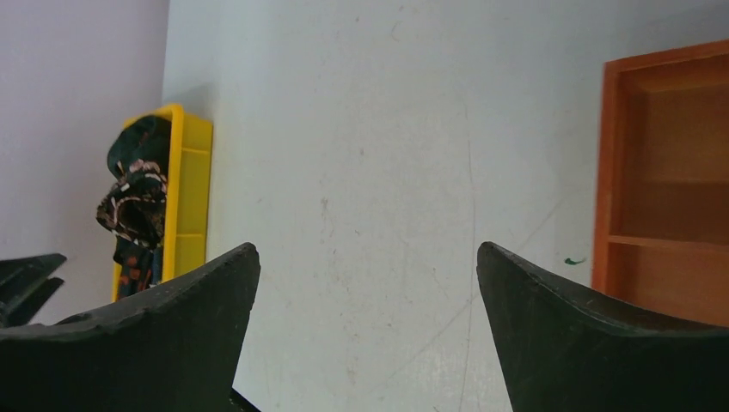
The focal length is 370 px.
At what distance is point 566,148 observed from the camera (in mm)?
237

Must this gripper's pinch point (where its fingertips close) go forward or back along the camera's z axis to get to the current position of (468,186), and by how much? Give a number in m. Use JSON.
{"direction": "forward", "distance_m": 0.132}

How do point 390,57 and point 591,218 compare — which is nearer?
point 591,218

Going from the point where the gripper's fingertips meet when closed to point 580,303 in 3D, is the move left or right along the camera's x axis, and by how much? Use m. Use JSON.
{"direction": "right", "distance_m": 0.049}

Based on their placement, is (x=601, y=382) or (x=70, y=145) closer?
(x=601, y=382)

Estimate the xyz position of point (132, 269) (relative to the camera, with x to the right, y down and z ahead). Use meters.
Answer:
(-0.352, 0.094, 0.550)

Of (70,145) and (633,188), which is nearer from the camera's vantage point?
(633,188)

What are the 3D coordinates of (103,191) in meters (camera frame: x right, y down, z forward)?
(-0.518, -0.029, 0.718)

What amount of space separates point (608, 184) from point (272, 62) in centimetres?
40.3

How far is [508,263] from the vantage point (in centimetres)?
11.5

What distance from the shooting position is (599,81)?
0.226 meters

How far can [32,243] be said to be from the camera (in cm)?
64.7

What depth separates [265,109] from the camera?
47.0 centimetres

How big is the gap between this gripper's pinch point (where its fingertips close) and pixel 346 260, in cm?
21.9

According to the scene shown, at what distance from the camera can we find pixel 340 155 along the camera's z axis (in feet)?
1.234

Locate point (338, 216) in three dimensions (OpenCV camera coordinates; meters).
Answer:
(-0.030, 0.010, 0.375)

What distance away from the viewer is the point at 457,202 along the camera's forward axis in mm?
288

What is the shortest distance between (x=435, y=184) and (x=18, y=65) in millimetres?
747

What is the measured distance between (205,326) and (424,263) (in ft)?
0.732

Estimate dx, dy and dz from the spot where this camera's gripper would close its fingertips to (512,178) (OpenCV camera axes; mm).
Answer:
(103, -38, 110)

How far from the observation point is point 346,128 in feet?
1.217

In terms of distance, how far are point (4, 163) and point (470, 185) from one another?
30.09 inches

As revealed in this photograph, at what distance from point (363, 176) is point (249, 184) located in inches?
7.99

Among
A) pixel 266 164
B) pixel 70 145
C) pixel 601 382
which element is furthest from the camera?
pixel 70 145

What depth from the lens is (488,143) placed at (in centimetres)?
27.2

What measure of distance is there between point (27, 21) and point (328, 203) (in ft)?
2.160

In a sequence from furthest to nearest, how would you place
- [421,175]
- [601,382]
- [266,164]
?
[266,164], [421,175], [601,382]
